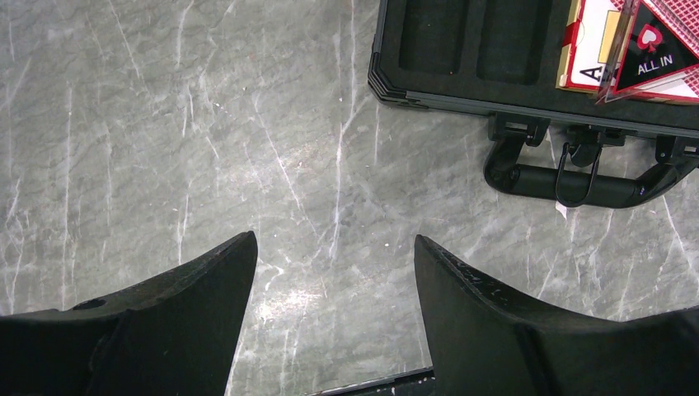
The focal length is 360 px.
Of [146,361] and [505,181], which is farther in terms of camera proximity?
[505,181]

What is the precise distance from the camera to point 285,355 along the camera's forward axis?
0.319 meters

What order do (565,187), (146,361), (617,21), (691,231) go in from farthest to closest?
(691,231) > (565,187) > (617,21) > (146,361)

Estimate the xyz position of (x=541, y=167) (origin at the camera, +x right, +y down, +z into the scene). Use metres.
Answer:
(0.148, -0.025, 0.270)

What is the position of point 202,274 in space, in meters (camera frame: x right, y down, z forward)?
(-0.040, 0.020, 0.096)

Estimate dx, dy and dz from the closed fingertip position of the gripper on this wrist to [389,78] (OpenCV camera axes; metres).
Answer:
(0.033, -0.098, 0.086)

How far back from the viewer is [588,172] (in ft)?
0.913

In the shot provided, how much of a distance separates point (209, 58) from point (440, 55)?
0.183 meters

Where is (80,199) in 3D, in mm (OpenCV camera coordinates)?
(-234, -1, 307)

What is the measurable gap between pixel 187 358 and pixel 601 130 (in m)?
0.268

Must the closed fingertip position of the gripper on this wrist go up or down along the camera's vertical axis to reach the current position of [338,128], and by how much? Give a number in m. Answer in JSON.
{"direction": "up", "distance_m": 0.076}

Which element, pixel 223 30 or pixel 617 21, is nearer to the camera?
pixel 617 21

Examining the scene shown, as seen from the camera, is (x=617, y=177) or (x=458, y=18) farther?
(x=617, y=177)

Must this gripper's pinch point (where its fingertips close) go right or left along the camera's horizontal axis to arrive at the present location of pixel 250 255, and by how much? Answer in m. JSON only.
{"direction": "left", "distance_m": 0.033}

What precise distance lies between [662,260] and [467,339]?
319 mm

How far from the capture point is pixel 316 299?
0.311 m

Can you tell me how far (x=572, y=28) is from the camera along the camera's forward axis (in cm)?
21.9

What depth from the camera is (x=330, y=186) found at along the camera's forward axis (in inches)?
11.74

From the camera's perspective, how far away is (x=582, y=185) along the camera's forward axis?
26.8 centimetres

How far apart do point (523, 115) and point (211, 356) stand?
0.752 feet

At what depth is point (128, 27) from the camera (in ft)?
0.943

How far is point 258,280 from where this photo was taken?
1.019 feet

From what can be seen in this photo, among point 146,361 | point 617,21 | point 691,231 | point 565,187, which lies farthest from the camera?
point 691,231

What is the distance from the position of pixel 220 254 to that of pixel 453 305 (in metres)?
0.072

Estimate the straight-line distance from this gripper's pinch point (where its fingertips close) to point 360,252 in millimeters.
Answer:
159

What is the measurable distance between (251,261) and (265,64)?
0.658ft

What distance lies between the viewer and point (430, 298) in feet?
0.389
